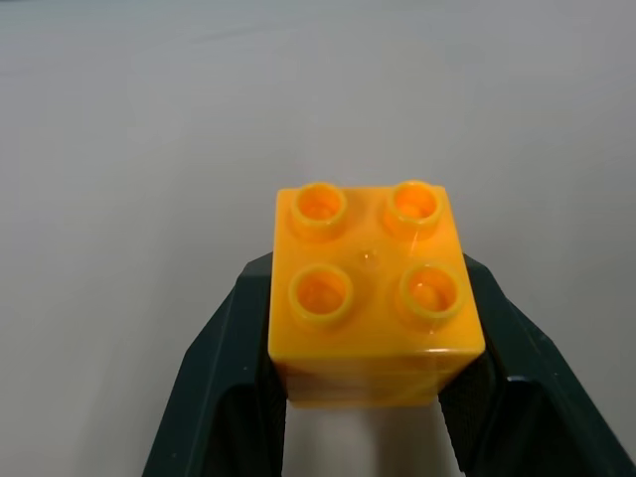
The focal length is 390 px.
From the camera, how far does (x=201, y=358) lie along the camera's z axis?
61mm

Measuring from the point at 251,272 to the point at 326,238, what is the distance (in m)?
0.017

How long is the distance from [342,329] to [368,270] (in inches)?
0.44

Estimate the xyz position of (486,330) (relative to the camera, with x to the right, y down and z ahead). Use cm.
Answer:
(2.7, 1.5, 6.3)

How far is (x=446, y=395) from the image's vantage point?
74mm

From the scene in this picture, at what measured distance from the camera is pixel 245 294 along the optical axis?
71 millimetres

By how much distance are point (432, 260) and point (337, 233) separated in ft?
0.057

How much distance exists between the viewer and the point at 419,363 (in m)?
0.062

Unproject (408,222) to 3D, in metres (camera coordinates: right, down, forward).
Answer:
(0.016, -0.003, 0.069)

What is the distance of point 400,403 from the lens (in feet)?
0.258

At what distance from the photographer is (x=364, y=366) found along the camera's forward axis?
0.207ft

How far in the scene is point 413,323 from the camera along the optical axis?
6.1 centimetres

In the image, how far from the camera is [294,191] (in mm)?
76

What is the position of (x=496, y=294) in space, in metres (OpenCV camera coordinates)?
(0.032, 0.010, 0.071)

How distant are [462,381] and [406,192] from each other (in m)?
0.035

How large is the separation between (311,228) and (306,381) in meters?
0.027

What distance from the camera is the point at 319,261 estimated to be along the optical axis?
68mm
